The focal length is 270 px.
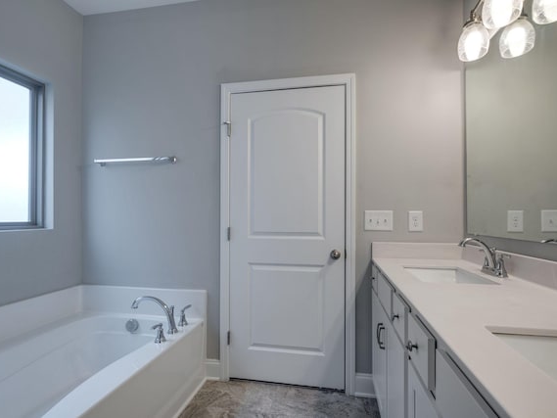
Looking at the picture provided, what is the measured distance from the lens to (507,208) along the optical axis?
136 centimetres

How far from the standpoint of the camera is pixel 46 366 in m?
1.51

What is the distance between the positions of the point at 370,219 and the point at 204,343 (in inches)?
55.5

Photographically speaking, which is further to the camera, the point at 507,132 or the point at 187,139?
the point at 187,139

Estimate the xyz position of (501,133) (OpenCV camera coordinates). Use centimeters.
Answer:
(113, -38, 140)

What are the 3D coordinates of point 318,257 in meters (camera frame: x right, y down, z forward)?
(0.26, 0.32, 1.77)

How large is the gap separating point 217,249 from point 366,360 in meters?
1.21

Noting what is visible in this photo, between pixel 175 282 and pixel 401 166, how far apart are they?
173cm

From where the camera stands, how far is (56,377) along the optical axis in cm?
154

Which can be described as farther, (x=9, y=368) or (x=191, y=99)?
(x=191, y=99)

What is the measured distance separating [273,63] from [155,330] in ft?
6.51

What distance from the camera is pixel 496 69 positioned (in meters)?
1.44

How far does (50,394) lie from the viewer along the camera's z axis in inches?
58.1

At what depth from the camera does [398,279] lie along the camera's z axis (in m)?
1.16

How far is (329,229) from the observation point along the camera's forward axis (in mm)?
1768

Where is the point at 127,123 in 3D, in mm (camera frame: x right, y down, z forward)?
(-1131, -637, 1986)

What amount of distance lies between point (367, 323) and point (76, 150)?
7.99 ft

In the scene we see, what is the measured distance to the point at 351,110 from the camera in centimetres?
174

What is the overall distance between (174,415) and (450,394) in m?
1.51

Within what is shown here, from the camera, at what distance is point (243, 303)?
1839 mm
